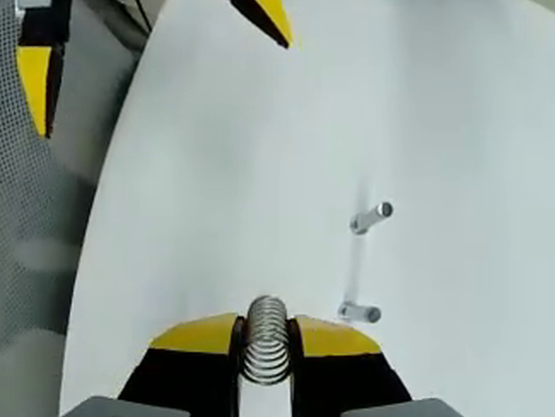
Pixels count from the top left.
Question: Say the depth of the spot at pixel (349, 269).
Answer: It's roughly 29.3 cm from the lens.

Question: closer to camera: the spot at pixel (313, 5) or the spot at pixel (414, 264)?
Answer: the spot at pixel (414, 264)

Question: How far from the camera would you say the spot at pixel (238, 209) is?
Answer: It's 29.5 cm away.

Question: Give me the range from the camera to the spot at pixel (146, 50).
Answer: Maybe 32.3 cm.

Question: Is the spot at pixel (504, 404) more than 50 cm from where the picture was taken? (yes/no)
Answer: no

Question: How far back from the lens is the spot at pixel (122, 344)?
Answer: I'd say 25.8 cm.

